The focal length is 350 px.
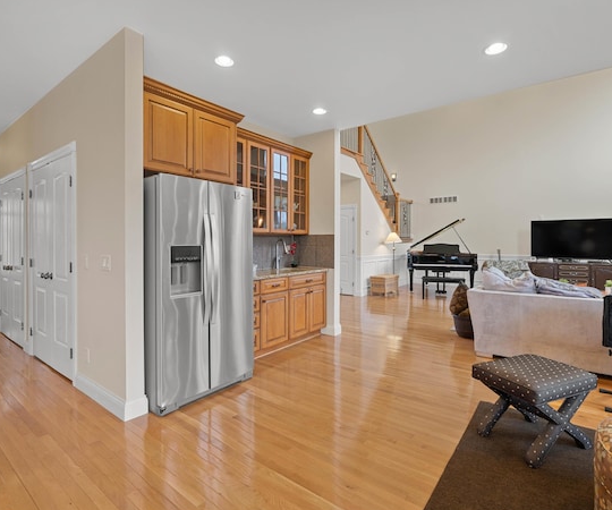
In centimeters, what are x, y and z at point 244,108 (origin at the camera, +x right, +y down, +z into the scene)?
(-70, -167, 390)

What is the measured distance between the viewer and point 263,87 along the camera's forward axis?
3.35 metres

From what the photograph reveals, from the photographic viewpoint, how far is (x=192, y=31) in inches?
96.0

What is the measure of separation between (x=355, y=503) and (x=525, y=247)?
8.29 m

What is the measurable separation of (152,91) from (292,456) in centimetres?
290

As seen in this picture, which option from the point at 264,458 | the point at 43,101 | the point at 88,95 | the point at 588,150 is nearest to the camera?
the point at 264,458

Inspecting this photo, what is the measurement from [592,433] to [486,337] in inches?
59.3

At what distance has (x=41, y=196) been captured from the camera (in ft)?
12.3

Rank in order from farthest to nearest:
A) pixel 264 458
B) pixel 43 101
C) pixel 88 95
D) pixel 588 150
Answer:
pixel 588 150, pixel 43 101, pixel 88 95, pixel 264 458

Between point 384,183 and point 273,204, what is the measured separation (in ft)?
18.7

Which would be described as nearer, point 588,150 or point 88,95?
point 88,95

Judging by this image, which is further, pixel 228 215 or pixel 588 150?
pixel 588 150

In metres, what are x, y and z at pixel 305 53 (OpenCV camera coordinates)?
(0.00, -1.62, 2.73)

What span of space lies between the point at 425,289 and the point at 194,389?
632 cm

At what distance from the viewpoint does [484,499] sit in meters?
1.76

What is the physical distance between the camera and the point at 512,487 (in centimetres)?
184

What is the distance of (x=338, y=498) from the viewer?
5.85 feet

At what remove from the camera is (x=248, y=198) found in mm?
3309

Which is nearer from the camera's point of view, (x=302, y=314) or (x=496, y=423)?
(x=496, y=423)

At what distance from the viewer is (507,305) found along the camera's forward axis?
3.61m

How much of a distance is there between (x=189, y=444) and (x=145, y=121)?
2.42 m

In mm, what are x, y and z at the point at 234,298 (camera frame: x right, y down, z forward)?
(-657, 395, 3211)

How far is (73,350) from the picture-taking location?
322 centimetres
